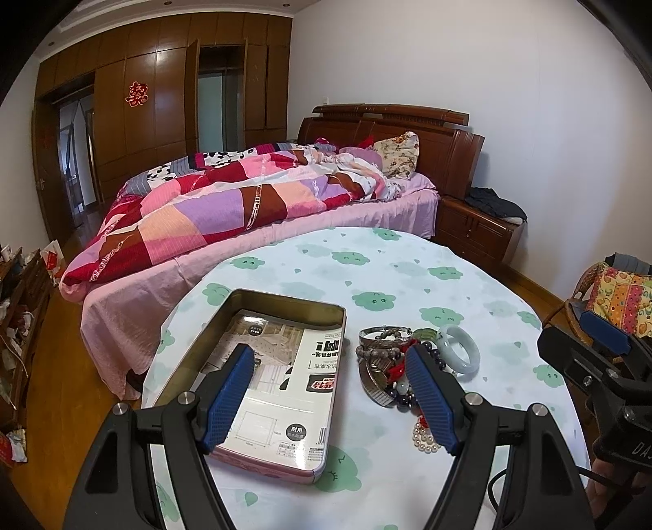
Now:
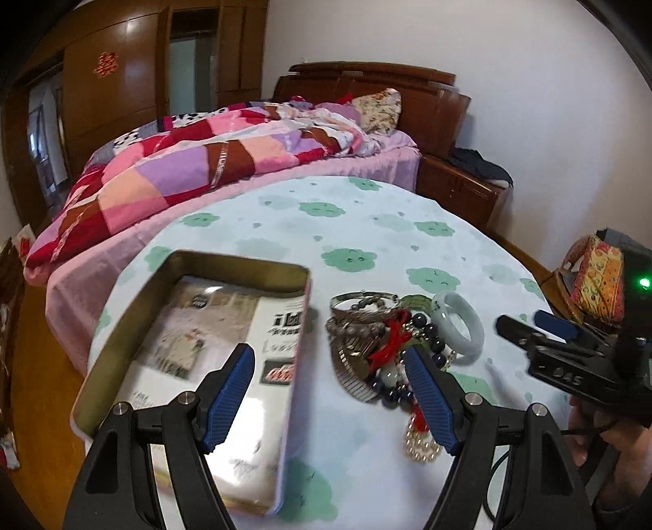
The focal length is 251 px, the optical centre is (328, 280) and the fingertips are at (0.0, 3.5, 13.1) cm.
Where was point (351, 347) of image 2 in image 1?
[374, 366]
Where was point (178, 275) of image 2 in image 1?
[237, 309]
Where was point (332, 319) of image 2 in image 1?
[361, 345]
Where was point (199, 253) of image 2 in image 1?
[255, 292]
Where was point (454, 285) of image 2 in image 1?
[458, 320]
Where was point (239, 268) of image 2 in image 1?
[287, 306]
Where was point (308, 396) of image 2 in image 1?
[342, 400]
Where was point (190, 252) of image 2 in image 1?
[248, 291]
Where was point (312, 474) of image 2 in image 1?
[343, 457]
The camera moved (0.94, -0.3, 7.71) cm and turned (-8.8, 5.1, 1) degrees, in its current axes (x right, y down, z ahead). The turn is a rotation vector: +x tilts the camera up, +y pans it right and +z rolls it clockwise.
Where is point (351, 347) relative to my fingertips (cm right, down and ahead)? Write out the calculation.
In image 1: (374, 366)
Lens distortion: too large to triangulate
Depth by eye ~ 19.4 cm
Right of the camera = (x - centre x) * depth / focal length = (351 - 328) * 19.4 / 251 = 1.8 cm
Down from the camera = (y - centre y) * depth / focal length = (347 - 280) * 19.4 / 251 = 5.2 cm
From the fingertips = (right, down, depth) - fingertips = (1.8, 5.2, 19.4) - (0.0, 3.5, 13.1) = (1.8, 1.7, 6.3) cm
Would the fingertips close on that exact spot? no
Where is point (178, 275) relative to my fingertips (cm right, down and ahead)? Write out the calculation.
In image 1: (237, 309)
Lens distortion: too large to triangulate
Depth by eye ~ 24.3 cm
Right of the camera ~ -16.6 cm
Down from the camera ~ -0.6 cm
From the fingertips = (right, down, depth) - fingertips = (-16.6, -0.6, 24.3) - (0.0, 3.5, 13.1) = (-16.6, -4.1, 11.2) cm
Would the fingertips close on that exact spot? no
